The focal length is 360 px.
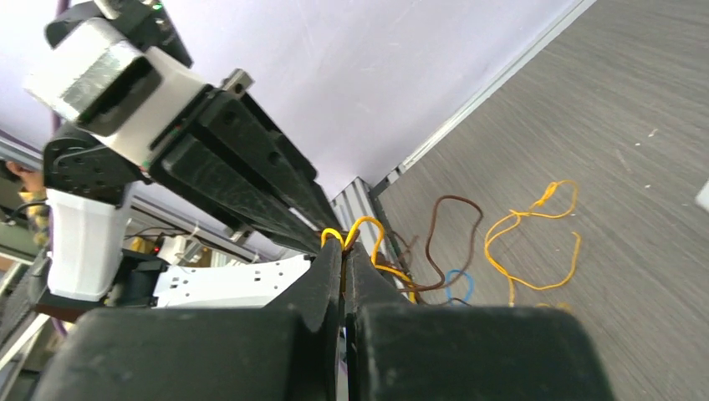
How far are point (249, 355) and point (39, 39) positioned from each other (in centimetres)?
68.7

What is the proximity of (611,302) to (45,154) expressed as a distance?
0.501m

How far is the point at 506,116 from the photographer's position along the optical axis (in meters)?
0.553

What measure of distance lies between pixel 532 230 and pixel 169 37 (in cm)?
41.9

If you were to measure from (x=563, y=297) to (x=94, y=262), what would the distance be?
19.11 inches

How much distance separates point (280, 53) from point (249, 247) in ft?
1.425

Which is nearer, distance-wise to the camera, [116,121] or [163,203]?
[116,121]

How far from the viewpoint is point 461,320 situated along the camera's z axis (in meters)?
0.033

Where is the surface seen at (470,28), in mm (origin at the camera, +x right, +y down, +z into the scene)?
(208, -305, 622)

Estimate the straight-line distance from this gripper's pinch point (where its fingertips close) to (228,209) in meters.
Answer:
0.103

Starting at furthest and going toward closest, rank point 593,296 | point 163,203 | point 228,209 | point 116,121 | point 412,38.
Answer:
point 163,203 → point 412,38 → point 593,296 → point 228,209 → point 116,121

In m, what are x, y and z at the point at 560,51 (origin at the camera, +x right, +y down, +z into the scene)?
(0.316, -0.231, 0.538)

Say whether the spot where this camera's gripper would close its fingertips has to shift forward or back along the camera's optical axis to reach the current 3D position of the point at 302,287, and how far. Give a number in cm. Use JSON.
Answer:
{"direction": "back", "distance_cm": 5.7}

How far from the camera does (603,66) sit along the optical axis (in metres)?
0.473

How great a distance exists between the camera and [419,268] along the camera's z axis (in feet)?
1.755

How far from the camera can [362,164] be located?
2.474ft

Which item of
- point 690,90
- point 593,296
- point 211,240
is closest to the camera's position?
point 593,296

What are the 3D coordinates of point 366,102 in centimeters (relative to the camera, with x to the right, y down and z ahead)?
(3.0, -19.0, 66.8)

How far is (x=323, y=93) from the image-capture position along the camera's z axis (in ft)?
2.101

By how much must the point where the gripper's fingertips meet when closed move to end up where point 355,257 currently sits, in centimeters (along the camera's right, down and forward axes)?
(0.5, -0.1, -3.0)

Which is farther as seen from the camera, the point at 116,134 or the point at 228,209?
the point at 228,209

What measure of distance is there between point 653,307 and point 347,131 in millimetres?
523

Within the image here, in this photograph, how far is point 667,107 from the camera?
393 mm

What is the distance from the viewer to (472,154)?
22.29 inches

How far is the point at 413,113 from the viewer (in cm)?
70.1

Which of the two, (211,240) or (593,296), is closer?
(593,296)

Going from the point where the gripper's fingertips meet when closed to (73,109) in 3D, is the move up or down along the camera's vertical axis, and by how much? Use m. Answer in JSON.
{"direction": "up", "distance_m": 0.057}
